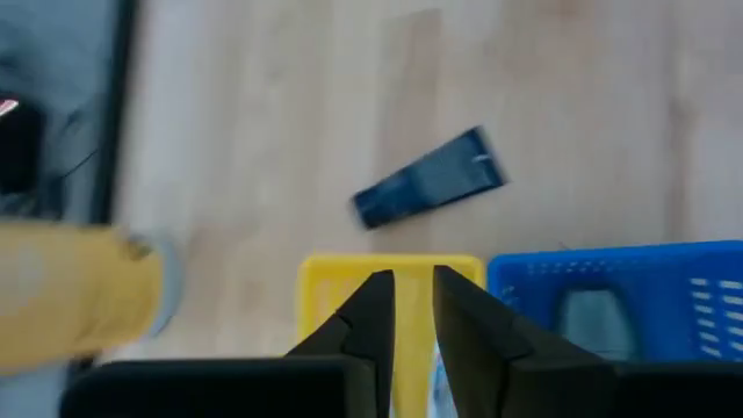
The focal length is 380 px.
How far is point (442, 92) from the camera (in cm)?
27.6
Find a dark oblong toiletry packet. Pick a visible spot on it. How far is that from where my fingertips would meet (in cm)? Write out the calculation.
Where the fingertips would meet: at (409, 279), depth ≈ 11.0 cm
Dark oblong toiletry packet: at (430, 191), depth ≈ 25.5 cm
Forward = object depth − fingertip depth = 25.5 − 11.0 = 14.5 cm
Right of the fingertips ≈ 2.8 cm
Down from the fingertips ≈ -3.4 cm
Straight-line distance = √(forward² + right² + down²) = √(14.5² + 2.8² + (-3.4)²) = 15.2 cm
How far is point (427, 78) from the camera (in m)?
0.281
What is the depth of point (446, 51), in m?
0.278
